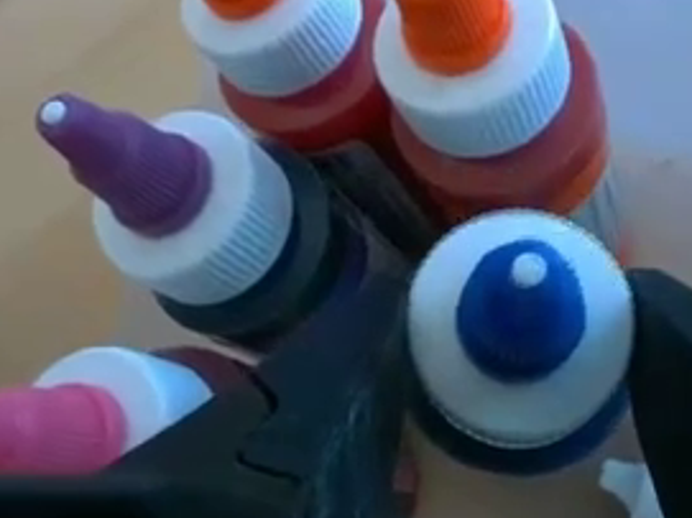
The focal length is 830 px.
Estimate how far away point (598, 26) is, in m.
0.225
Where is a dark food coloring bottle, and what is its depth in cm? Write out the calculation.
Position in the image: (228, 230)
Opposite edges: (130, 276), (260, 147)
Span in the image = √((260 - 130)² + (276 - 147)²) = 183 px
Actual span ≈ 2.7 cm
Distance = focal length · actual span / span in the image = 830 · 2.7 / 183 = 12.2 cm
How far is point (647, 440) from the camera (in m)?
0.094
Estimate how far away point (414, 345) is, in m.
0.095
